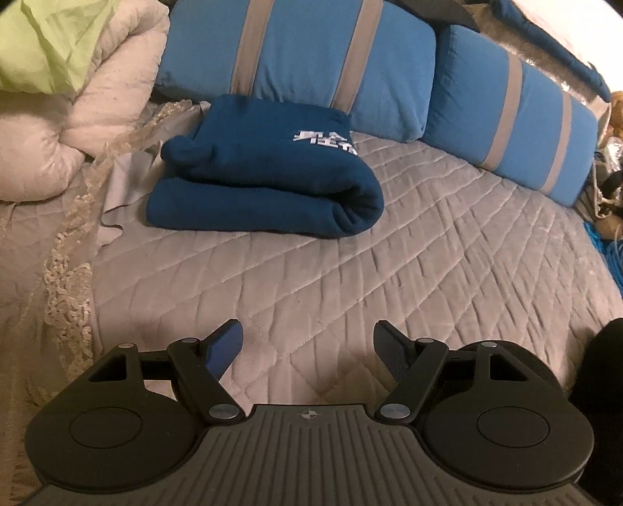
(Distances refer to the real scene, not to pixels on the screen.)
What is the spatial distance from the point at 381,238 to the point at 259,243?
5.34 inches

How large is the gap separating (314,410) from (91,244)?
26.8 centimetres

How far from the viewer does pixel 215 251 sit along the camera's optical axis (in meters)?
0.257

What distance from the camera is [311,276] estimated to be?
25.9 cm

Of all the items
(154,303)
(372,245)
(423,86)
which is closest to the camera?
(154,303)

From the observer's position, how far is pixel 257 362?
201mm

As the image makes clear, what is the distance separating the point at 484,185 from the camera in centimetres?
49.4

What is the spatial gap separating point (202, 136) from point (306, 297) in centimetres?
21.6

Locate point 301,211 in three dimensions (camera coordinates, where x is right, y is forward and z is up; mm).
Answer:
(-8, 271, 45)

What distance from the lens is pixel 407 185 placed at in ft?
1.332

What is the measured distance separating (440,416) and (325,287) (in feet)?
0.661

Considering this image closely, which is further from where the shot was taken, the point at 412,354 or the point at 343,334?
the point at 343,334

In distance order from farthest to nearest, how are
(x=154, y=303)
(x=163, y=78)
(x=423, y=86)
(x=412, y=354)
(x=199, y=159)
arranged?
(x=423, y=86)
(x=163, y=78)
(x=199, y=159)
(x=154, y=303)
(x=412, y=354)

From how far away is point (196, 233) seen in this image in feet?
0.874

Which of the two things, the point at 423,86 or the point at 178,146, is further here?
the point at 423,86

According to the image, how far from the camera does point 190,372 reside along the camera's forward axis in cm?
7.5

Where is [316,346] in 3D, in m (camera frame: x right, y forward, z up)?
(0.005, 0.217, -0.069)

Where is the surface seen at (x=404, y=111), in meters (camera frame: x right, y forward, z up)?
(0.181, 0.481, 0.282)

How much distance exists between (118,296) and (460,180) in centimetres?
55.6

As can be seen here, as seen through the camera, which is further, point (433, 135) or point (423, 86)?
point (433, 135)

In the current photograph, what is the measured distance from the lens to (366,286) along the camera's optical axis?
0.264 metres

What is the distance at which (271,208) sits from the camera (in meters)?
0.265

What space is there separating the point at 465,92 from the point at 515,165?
8.51 inches
